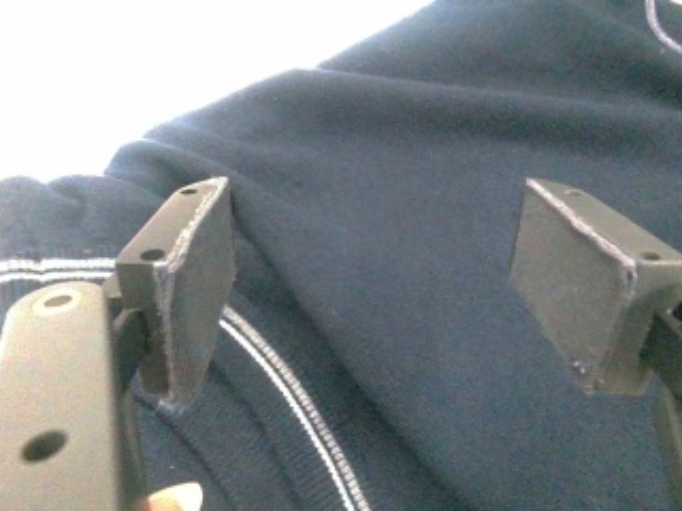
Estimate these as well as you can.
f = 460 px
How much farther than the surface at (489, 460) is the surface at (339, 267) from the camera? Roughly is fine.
around 3 cm

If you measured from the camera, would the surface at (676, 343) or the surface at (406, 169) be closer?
the surface at (676, 343)

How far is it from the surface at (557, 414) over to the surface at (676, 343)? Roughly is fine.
around 13 cm

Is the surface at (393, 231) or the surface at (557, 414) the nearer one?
the surface at (557, 414)

